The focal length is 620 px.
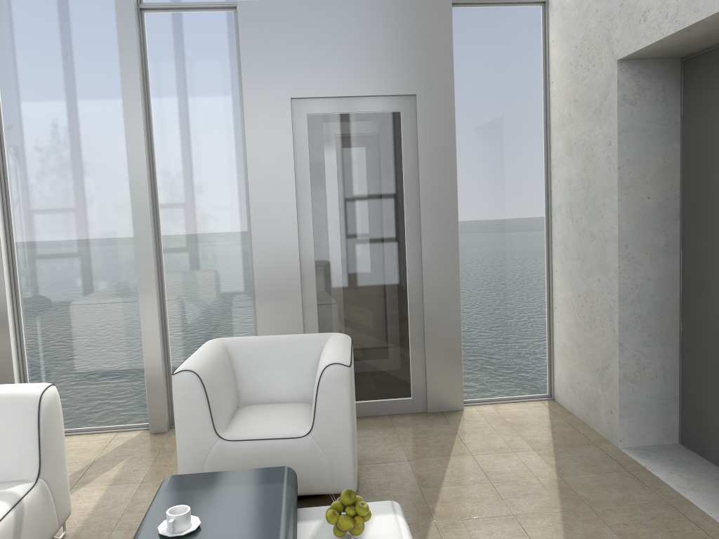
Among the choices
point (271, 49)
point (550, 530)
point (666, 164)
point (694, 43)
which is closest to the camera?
point (550, 530)

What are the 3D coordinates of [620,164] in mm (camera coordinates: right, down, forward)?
(1388, -558, 3313)

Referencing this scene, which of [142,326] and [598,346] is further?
[142,326]

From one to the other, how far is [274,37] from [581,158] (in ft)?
6.62

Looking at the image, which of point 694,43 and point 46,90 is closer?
point 694,43

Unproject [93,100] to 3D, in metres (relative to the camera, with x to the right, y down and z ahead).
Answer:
(-1.68, -1.06, 3.92)

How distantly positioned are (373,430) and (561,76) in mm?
2533

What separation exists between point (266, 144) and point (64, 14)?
57.9 inches

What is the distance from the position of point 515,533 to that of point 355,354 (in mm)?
1756

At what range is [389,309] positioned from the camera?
413 cm

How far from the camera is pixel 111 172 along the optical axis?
13.0ft

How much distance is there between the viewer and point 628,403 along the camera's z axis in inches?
136

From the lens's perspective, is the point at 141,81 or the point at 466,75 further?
the point at 466,75

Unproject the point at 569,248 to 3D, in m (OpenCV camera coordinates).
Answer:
(1.34, -0.14, 3.97)

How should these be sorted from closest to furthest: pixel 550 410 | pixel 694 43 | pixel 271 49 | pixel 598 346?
1. pixel 694 43
2. pixel 598 346
3. pixel 271 49
4. pixel 550 410

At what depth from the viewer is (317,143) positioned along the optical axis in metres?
3.99

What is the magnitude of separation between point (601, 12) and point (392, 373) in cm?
250

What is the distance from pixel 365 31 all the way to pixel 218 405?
8.08ft

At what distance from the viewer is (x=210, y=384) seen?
9.44 feet

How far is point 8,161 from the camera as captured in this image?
3907 mm

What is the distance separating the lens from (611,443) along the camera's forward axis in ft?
11.6

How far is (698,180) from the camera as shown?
319cm

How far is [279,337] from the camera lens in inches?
134
